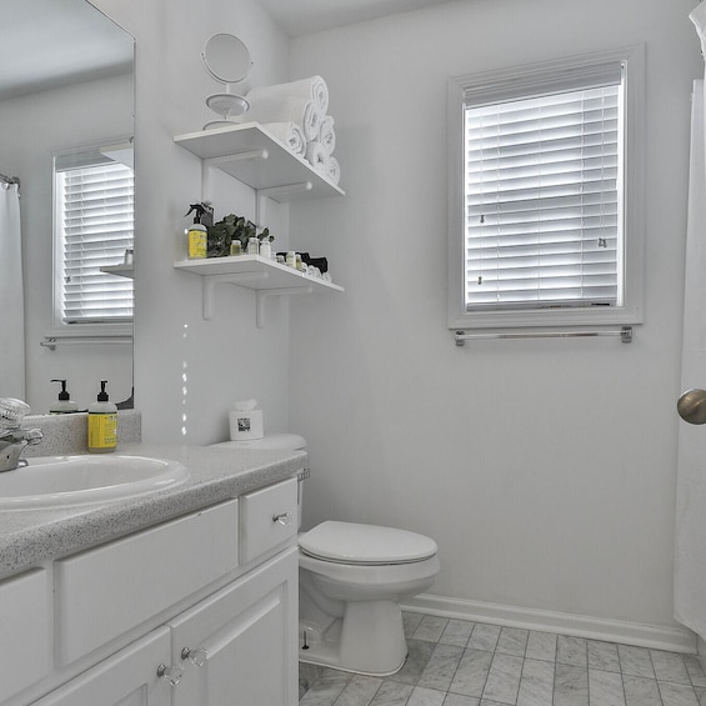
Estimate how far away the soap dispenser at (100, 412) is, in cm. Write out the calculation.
Edge pixels: (102, 380), (102, 453)
Actual size ~ 17.9 cm
Size in pixels = 453 - 380 = 73 px
Focal length ~ 610 px
Distance from the camera = focal length * actual size / size in pixels = 610 * 17.9 / 73 = 149.6 cm
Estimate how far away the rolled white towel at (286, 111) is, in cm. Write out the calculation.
Edge pixels: (248, 114), (323, 114)
Actual size ~ 28.0 cm
Size in pixels = 323 - 248 = 75 px
Distance from the camera = focal length * actual size / size in pixels = 610 * 28.0 / 75 = 227.7 cm
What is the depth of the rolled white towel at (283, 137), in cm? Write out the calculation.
Edge pixels: (259, 123), (304, 157)
Actual size ~ 19.5 cm
Size in pixels = sqrt((304 - 259)**2 + (157 - 123)**2) = 56 px
Distance from the camera = focal length * actual size / size in pixels = 610 * 19.5 / 56 = 212.4 cm
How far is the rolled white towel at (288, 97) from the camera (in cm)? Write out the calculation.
Edge pixels: (247, 111), (329, 94)
Actual size ~ 30.9 cm
Size in pixels = sqrt((329 - 247)**2 + (111 - 94)**2) = 84 px
Distance from the camera = focal length * actual size / size in pixels = 610 * 30.9 / 84 = 224.4 cm
